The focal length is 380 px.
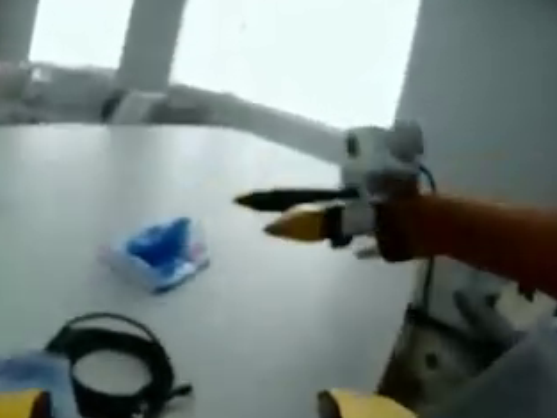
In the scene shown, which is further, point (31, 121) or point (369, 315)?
point (31, 121)

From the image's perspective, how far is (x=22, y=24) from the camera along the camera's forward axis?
11.725 ft

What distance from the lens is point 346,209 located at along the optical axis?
1.017 feet

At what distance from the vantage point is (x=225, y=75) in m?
2.690

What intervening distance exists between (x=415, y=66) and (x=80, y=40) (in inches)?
124.02

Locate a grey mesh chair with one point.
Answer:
(506, 408)

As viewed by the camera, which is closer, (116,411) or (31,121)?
(116,411)

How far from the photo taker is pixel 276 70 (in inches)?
99.18

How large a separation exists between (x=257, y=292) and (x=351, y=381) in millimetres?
178

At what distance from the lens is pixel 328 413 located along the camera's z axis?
0.103 m

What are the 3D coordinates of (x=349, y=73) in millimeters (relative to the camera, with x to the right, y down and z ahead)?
(491, -859, 2310)

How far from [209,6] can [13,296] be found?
287.9 cm

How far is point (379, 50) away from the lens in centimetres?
219.9

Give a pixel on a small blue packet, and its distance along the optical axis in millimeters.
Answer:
(161, 249), 460 millimeters

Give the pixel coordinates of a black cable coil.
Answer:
[114, 365]

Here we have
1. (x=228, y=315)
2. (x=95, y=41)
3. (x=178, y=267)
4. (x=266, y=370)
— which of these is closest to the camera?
(x=266, y=370)

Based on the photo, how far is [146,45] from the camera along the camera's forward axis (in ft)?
9.524

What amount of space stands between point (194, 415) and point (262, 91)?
8.295 ft

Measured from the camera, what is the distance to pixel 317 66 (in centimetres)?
239.2

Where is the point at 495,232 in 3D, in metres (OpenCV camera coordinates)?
(0.217, 0.018, 0.327)
